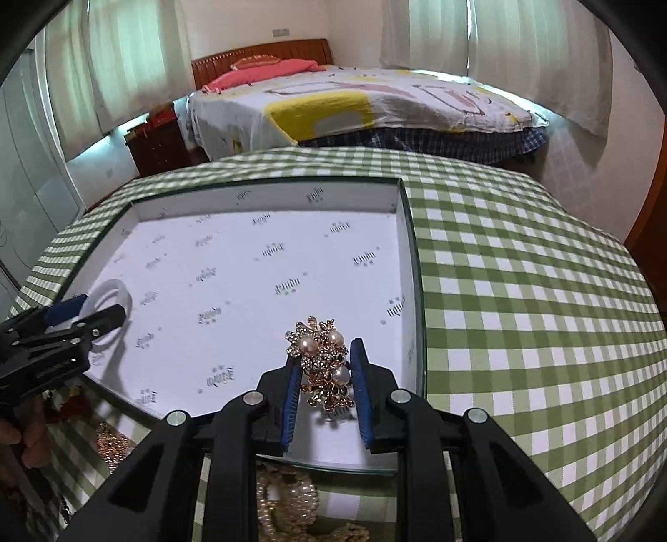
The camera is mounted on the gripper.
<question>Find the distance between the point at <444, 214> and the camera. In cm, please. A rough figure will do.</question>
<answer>22 cm</answer>
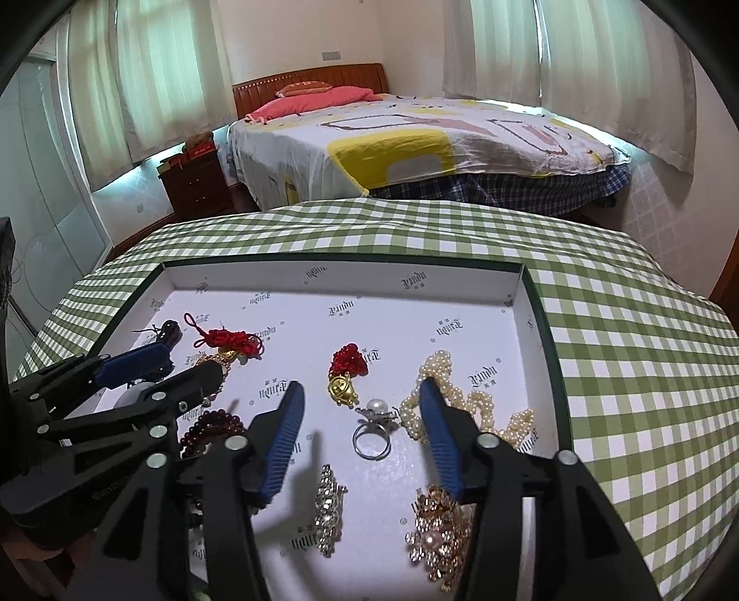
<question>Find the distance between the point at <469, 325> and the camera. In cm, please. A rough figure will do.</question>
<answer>18 cm</answer>
